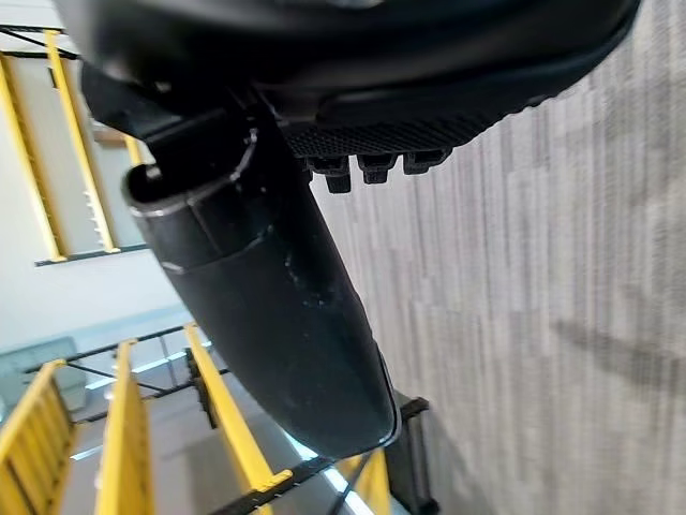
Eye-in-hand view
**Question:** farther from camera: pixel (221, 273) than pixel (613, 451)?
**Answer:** no

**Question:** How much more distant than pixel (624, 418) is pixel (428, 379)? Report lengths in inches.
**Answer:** 17.5 inches

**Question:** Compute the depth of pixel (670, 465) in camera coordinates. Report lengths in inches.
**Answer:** 21.3 inches

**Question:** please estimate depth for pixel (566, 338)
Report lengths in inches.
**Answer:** 25.6 inches

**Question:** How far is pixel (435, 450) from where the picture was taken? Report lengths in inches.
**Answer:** 42.2 inches

